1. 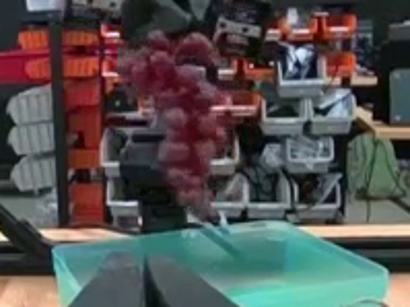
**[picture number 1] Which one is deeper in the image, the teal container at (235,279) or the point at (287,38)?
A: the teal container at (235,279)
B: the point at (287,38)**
B

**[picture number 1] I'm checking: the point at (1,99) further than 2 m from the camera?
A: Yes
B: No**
A

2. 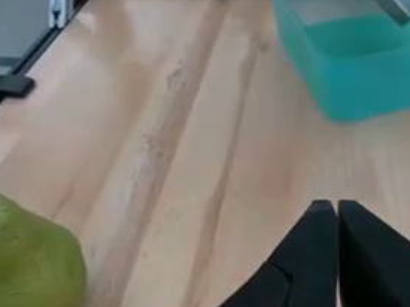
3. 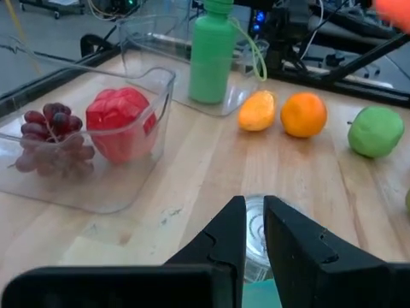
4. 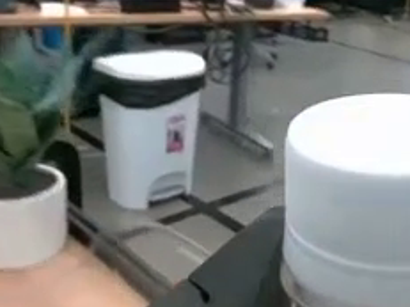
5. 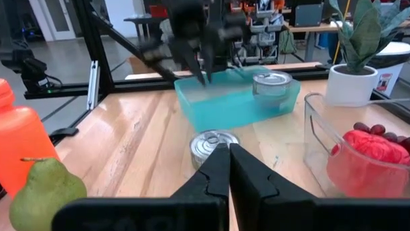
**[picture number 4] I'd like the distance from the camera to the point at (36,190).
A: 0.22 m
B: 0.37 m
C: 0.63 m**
C

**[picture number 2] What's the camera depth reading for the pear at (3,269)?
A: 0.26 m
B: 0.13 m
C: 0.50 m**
A

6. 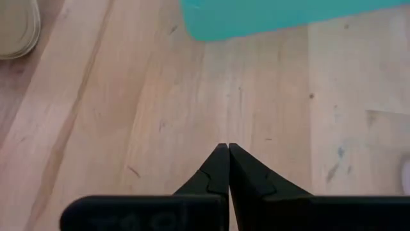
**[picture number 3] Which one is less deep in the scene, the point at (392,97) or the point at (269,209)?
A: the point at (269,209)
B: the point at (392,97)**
A

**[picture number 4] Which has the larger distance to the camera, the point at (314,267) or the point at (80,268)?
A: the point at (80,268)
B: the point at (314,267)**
A

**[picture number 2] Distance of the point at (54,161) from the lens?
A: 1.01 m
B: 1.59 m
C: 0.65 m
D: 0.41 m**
D

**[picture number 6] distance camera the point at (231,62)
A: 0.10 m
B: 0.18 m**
B

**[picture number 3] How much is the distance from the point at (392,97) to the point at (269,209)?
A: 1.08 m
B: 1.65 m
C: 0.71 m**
C

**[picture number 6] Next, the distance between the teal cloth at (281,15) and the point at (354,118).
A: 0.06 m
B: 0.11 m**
B

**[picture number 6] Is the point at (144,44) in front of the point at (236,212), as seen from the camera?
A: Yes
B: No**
B

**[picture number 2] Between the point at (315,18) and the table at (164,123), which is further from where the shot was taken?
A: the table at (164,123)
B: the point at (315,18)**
B

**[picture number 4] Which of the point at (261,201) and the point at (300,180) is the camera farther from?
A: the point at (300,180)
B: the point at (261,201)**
B

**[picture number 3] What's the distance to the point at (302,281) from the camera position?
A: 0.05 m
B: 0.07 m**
B

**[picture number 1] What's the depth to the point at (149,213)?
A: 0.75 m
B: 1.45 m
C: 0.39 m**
A

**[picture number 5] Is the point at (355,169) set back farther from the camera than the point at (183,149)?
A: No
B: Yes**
A

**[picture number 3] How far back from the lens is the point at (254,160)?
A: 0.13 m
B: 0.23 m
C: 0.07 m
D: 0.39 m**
D

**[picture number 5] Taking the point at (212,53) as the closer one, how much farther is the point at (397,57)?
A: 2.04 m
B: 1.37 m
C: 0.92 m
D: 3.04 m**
B

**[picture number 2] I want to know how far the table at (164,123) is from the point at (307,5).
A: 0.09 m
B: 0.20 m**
B

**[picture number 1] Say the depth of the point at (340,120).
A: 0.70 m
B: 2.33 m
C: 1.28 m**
B

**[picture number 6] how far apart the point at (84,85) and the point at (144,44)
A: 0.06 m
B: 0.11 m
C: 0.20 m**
A

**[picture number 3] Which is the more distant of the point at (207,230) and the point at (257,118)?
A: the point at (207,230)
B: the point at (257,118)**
B

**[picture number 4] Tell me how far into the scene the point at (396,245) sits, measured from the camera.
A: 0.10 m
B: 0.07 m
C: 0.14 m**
B

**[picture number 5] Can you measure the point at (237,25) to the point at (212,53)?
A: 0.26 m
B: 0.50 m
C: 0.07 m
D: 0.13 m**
C

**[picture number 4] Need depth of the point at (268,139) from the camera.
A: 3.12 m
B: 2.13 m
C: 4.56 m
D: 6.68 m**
A

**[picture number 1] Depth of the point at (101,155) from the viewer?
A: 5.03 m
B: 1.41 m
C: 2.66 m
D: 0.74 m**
C

